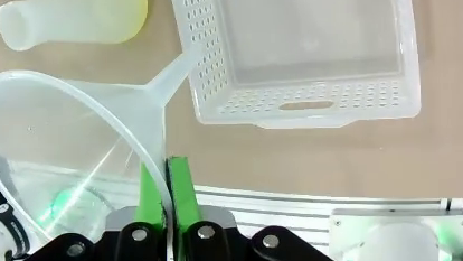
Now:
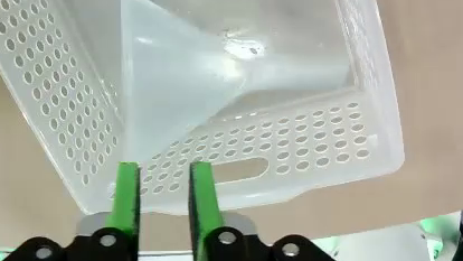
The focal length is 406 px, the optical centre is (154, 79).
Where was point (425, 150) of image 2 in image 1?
[443, 135]
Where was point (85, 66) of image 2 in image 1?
[220, 24]
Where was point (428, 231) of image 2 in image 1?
[441, 242]
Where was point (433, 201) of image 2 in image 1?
[445, 182]
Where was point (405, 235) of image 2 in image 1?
[421, 239]
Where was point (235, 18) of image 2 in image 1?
[328, 10]
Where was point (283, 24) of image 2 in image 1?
[358, 20]
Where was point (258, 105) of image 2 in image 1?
[332, 75]
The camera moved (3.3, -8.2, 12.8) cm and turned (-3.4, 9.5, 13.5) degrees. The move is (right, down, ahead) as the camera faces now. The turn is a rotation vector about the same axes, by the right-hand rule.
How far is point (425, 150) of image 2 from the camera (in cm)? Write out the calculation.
In image 1: (443, 135)
Lens distortion: too large to triangulate
Depth by eye ≈ 25.9 cm
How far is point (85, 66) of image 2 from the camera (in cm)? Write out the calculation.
In image 1: (220, 24)
Lens distortion: small
With the camera's turn undone = (220, 24) rotated by (3.4, -9.5, -13.5) degrees = (136, -6)
Parallax in y = -6 - 66 = -72 px
Pixels from centre = -6 - 79 = -85 px
Depth = (focal length * move down - pixels from centre * move ahead) / parallax = (406 * (-8.2) - (-85) * 12.8) / (-72) = (-3329.2 - (-1088)) / (-72) = -2241.2 / (-72) = 31.1 cm
